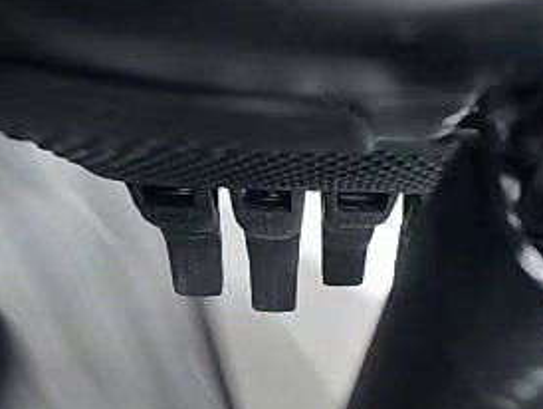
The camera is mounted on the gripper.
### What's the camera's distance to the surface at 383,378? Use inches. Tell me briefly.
The range from the camera to the surface at 383,378 is 2.6 inches.

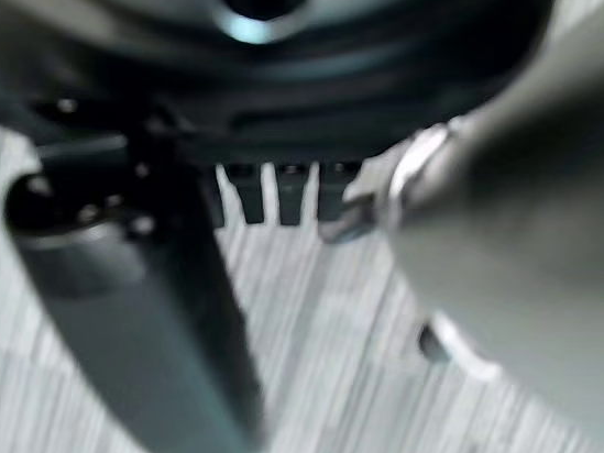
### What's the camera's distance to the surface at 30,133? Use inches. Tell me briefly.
The range from the camera to the surface at 30,133 is 1.8 inches.

